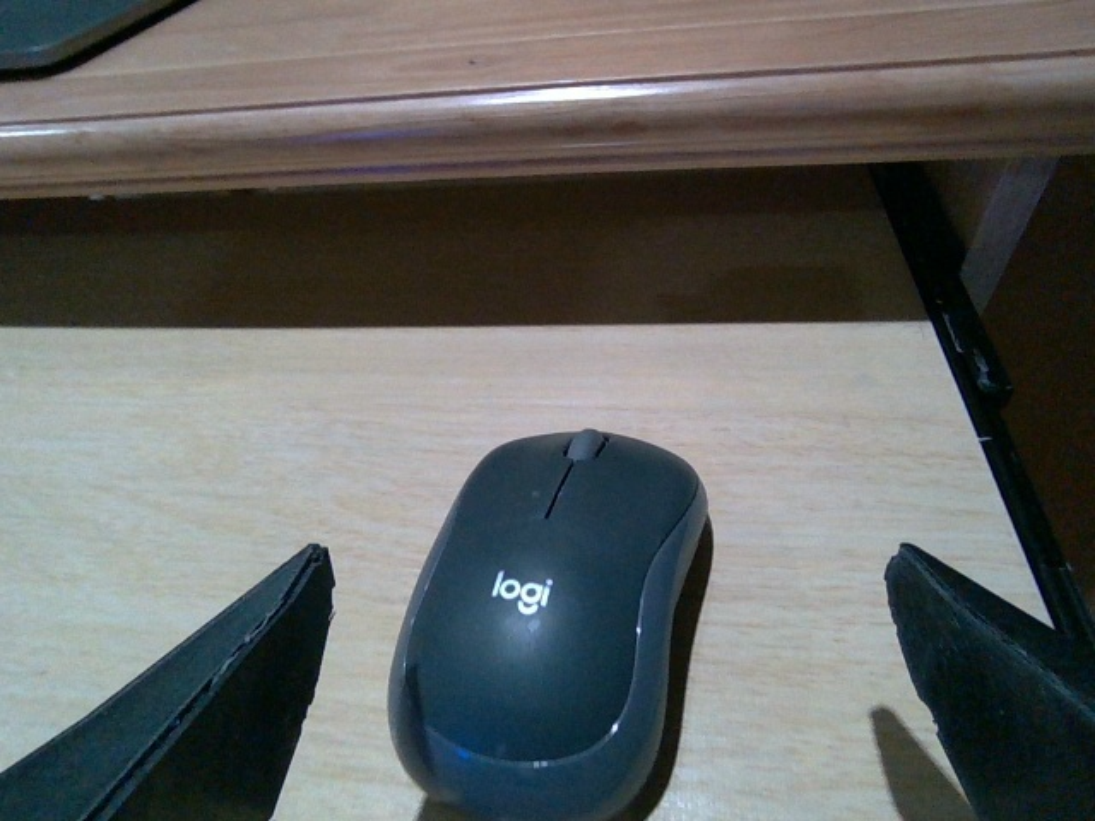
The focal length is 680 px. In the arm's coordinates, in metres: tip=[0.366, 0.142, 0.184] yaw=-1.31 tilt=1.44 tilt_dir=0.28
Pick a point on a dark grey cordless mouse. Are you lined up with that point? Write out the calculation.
Dark grey cordless mouse: pixel (551, 616)
Going straight down, the gripper lands at: (615, 680)
Error right in the picture ≈ -0.010 m
Error up in the picture ≈ 0.010 m
Picture right, in the arm's axes = (cos(yaw), sin(yaw)) = (cos(-1.31), sin(-1.31)) = (0.258, -0.966)
Picture up, in the arm's axes = (-sin(yaw), cos(yaw)) = (0.966, 0.258)
Move = error right * picture right + error up * picture up = -0.010 * (0.258, -0.966) + 0.010 * (0.966, 0.258) = (0.007, 0.012) m
Target = tip + move = (0.366, 0.142) + (0.007, 0.012) = (0.373, 0.154) m
Distance to move = sqrt(0.007^2 + 0.012^2) = 0.014 m
Lined up (within 0.02 m)? 0.014 < 0.02, so yes
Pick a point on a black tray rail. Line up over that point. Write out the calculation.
Black tray rail: pixel (976, 377)
Going straight down, the gripper lands at: (615, 680)
Error right in the picture ≈ 0.109 m
Error up in the picture ≈ 0.095 m
Picture right, in the arm's axes = (cos(yaw), sin(yaw)) = (cos(-1.31), sin(-1.31)) = (0.258, -0.966)
Picture up, in the arm's axes = (-sin(yaw), cos(yaw)) = (0.966, 0.258)
Move = error right * picture right + error up * picture up = 0.109 * (0.258, -0.966) + 0.095 * (0.966, 0.258) = (0.120, -0.081) m
Target = tip + move = (0.366, 0.142) + (0.120, -0.081) = (0.486, 0.061) m
Distance to move = sqrt(0.120^2 + (-0.081)^2) = 0.145 m
Lined up before moving (within 0.02 m)? 0.145 >= 0.02, so no
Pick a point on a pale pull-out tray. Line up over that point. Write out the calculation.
Pale pull-out tray: pixel (206, 447)
Going straight down, the gripper lands at: (615, 680)
Error right in the picture ≈ -0.126 m
Error up in the picture ≈ 0.102 m
Picture right, in the arm's axes = (cos(yaw), sin(yaw)) = (cos(-1.31), sin(-1.31)) = (0.258, -0.966)
Picture up, in the arm's axes = (-sin(yaw), cos(yaw)) = (0.966, 0.258)
Move = error right * picture right + error up * picture up = -0.126 * (0.258, -0.966) + 0.102 * (0.966, 0.258) = (0.066, 0.148) m
Target = tip + move = (0.366, 0.142) + (0.066, 0.148) = (0.432, 0.290) m
Distance to move = sqrt(0.066^2 + 0.148^2) = 0.162 m
Lined up before moving (within 0.02 m)? 0.162 >= 0.02, so no
